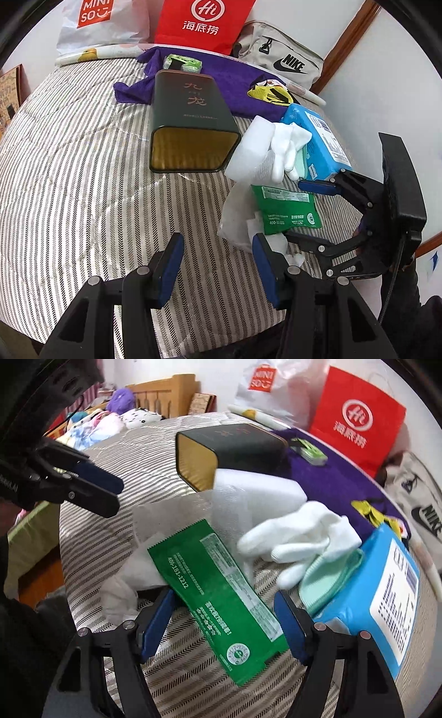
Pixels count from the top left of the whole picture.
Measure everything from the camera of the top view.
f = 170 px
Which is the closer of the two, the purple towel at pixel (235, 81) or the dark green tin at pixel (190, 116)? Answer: the dark green tin
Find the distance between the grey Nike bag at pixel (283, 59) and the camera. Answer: 42.8 cm
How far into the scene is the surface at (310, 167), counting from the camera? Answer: 24.5 cm
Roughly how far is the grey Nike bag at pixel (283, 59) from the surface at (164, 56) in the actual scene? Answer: 36.3 cm
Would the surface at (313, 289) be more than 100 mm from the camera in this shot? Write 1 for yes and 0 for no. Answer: 0
